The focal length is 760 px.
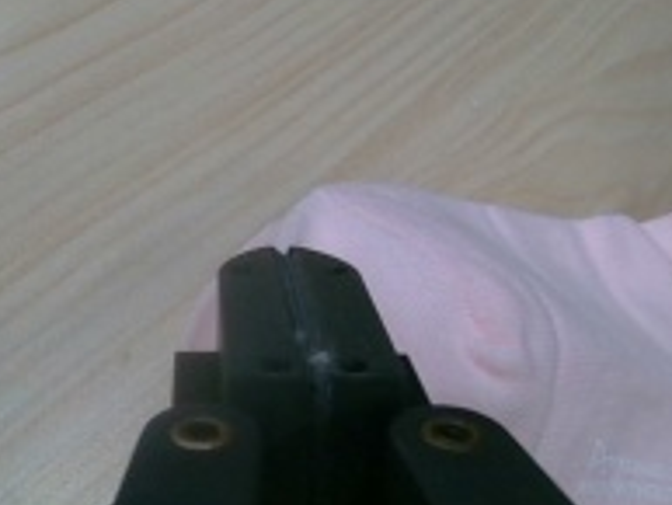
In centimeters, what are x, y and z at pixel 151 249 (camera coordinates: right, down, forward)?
(-4.2, -0.1, 16.7)

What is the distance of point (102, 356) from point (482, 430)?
0.323 feet

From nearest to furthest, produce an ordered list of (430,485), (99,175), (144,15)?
1. (430,485)
2. (99,175)
3. (144,15)

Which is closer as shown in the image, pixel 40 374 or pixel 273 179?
pixel 40 374

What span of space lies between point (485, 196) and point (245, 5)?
8.5cm

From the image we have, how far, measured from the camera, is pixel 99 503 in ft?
0.45

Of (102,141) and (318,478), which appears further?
(102,141)

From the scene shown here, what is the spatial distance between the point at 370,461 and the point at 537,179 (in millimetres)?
142

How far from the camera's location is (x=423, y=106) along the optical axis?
211mm

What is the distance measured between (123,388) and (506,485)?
0.10 meters

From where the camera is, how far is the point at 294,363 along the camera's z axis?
0.08 metres

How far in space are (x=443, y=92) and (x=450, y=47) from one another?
1.8cm

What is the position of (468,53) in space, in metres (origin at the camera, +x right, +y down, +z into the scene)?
(0.036, -0.057, 0.226)

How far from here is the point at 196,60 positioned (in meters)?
0.20

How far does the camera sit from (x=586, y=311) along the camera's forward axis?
7.11 inches

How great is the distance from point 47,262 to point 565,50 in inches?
6.45

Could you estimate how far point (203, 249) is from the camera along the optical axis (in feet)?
0.56

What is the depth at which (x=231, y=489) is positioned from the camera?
0.210ft

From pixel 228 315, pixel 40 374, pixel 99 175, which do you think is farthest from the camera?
pixel 99 175

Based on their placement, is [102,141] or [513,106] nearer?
[102,141]

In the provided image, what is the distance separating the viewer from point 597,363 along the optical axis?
0.571 ft

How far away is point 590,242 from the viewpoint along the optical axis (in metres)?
0.19

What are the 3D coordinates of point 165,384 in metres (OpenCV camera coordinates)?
(-0.035, 0.027, 0.153)
